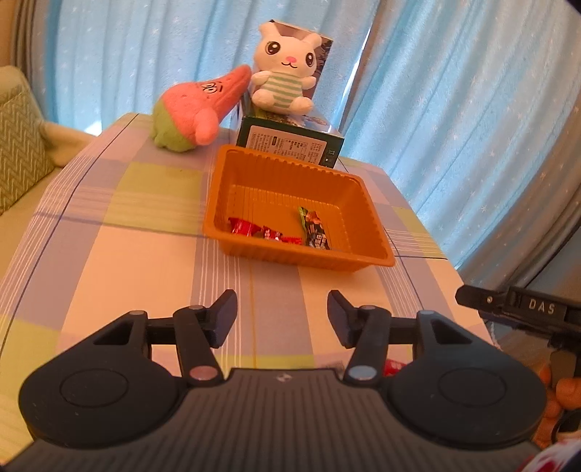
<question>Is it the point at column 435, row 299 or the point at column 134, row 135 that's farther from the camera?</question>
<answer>The point at column 134, row 135</answer>
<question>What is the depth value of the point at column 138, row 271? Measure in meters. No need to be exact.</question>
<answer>Approx. 0.30 m</answer>
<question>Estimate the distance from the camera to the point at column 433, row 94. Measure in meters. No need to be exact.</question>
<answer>Approx. 0.67 m</answer>
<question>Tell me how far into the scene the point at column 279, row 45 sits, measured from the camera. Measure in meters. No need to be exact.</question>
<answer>Approx. 0.41 m</answer>
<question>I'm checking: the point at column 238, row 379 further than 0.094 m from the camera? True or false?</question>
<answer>False</answer>
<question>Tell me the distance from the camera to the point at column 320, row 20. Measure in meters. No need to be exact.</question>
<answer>Approx. 0.60 m</answer>
